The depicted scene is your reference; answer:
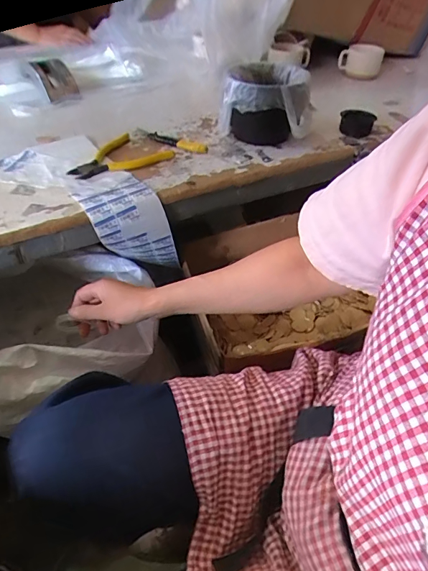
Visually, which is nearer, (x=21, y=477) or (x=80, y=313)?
(x=21, y=477)

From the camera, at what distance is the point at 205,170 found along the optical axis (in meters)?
0.669

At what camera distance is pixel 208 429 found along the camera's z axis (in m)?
0.411

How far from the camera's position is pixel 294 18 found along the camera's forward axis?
3.347ft

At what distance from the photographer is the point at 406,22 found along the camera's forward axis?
1.115 metres

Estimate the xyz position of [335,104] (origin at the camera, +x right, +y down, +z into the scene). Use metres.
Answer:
(0.323, -0.482, 1.080)

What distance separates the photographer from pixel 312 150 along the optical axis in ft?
2.427

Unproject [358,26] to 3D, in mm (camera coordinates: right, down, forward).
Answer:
(373, -666, 1044)

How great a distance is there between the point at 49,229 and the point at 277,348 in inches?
14.60

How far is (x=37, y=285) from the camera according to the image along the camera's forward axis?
827mm

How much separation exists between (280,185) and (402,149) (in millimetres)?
428

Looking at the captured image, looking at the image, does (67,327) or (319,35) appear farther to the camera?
(319,35)

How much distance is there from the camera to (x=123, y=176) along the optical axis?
2.107ft

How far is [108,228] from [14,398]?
277 millimetres

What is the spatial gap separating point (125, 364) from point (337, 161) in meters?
0.522

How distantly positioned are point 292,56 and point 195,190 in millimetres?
648

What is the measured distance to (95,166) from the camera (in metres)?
0.664

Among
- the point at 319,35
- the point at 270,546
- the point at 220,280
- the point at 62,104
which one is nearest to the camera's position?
the point at 270,546

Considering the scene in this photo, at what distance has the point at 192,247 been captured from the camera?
77.9 cm

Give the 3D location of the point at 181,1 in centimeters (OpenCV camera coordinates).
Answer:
(-9.7, -84.5, 120.6)

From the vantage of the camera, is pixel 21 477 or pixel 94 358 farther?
pixel 94 358

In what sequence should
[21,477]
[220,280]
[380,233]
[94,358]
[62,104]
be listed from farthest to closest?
[62,104]
[94,358]
[220,280]
[21,477]
[380,233]

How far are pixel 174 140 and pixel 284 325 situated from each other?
0.403 meters
